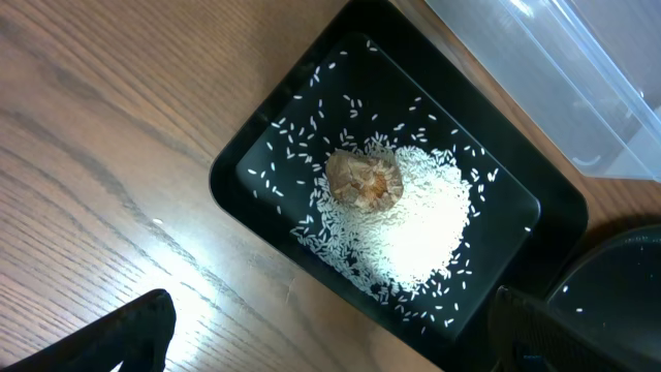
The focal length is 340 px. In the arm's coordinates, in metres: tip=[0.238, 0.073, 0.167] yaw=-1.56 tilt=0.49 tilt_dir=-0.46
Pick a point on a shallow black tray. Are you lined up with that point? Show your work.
Shallow black tray: pixel (533, 199)
Spot straight below the gripper: (279, 224)
Offset right in the picture ≈ 0.239 m
Offset up in the picture ≈ 0.019 m
Picture right, in the arm's axes = (cos(yaw), sin(yaw)) = (cos(-1.56), sin(-1.56)) = (0.011, -1.000)
Picture up, in the arm's axes = (-sin(yaw), cos(yaw)) = (1.000, 0.011)
Move = offset right * picture right + offset up * picture up = 0.239 * (0.011, -1.000) + 0.019 * (1.000, 0.011) = (0.022, -0.239) m
New position = tip + move = (0.238, 0.073) + (0.022, -0.239) = (0.260, -0.166) m
Length of the move = sqrt(0.022^2 + (-0.239)^2) = 0.240 m
Lined up (within 0.02 m)? 0.240 >= 0.02, so no
